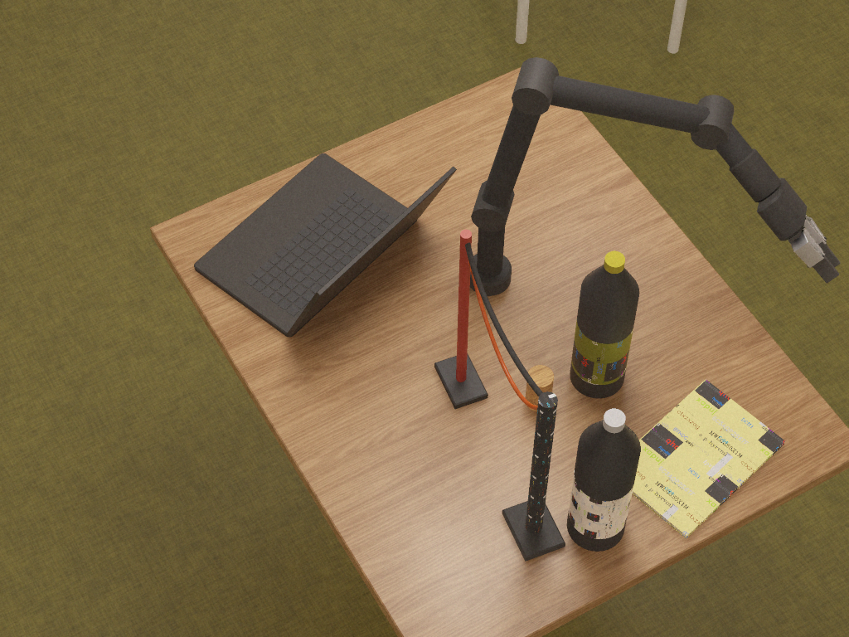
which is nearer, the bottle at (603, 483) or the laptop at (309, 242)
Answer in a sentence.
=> In the depth comparison of the bottle at (603, 483) and the laptop at (309, 242), the closer one is the bottle.
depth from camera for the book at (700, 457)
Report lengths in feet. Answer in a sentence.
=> Looking through the camera, the book at (700, 457) is about 8.7 feet away.
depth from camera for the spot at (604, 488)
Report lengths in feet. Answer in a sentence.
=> The distance from the camera to the spot at (604, 488) is 7.9 feet.
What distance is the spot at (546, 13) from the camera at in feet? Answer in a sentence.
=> The range from the camera to the spot at (546, 13) is 14.2 feet.
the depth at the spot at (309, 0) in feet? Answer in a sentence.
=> By my estimate, the spot at (309, 0) is 14.3 feet from the camera.
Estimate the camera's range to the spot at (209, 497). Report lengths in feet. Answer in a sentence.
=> Relative to the camera, the spot at (209, 497) sits at a depth of 11.6 feet.
